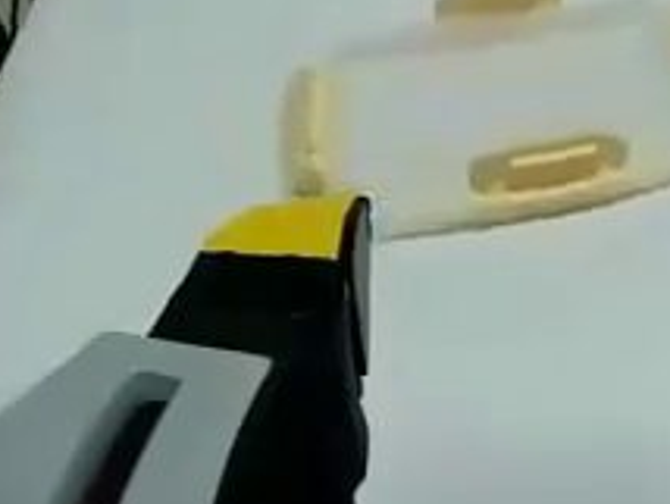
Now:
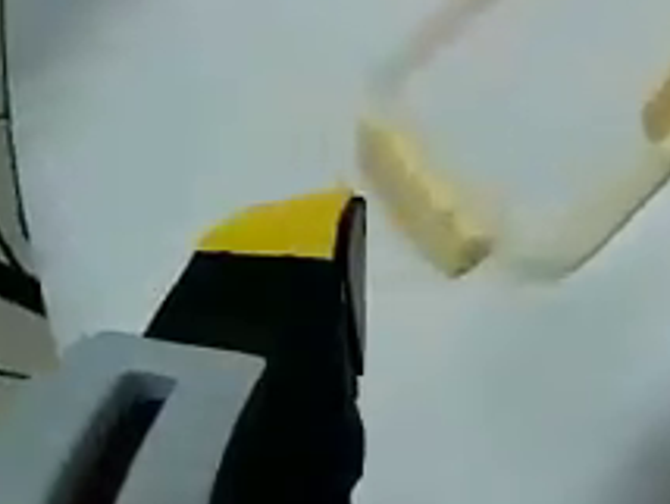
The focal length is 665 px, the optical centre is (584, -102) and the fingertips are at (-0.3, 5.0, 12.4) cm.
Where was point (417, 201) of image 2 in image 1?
[301, 132]
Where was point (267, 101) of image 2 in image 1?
[258, 19]
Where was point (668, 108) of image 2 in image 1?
[494, 174]
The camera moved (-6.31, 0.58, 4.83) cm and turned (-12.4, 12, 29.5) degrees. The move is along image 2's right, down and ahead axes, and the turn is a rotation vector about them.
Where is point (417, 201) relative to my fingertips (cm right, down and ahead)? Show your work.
In image 1: (301, 132)
Lens distortion: noticeable, but triangulation still works here
With the camera's turn undone = (301, 132) rotated by (12.4, -12, -29.5) degrees = (280, 143)
Parallax in x = 280 − 417 = -137 px
Pixels from centre = 280 − 584 = -304 px
Depth = (focal length × move right − pixels from centre × move ahead) ÷ parallax = (665 × (-6.31) − (-304) × 4.83) ÷ (-137) = (-4196.15 − (-1468.32)) ÷ (-137) = -2727.83 ÷ (-137) = 19.9 cm
Right of the camera ≈ -5.5 cm
Down from the camera ≈ 10.0 cm
From the fingertips = (right, down, depth) − fingertips = (-5.5, 10.0, 19.9) − (-0.3, 5.0, 12.4) = (-5.2, 5.0, 7.5) cm
Is that point where the fingertips would close? no
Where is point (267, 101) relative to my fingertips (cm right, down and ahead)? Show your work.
In image 1: (258, 19)
Lens distortion: too large to triangulate
Depth ≈ 24.5 cm
Right of the camera ≈ -13.2 cm
Down from the camera ≈ 8.5 cm
From the fingertips = (right, down, depth) − fingertips = (-13.2, 8.5, 24.5) − (-0.3, 5.0, 12.4) = (-12.9, 3.5, 12.1) cm
Is that point where the fingertips would close? no
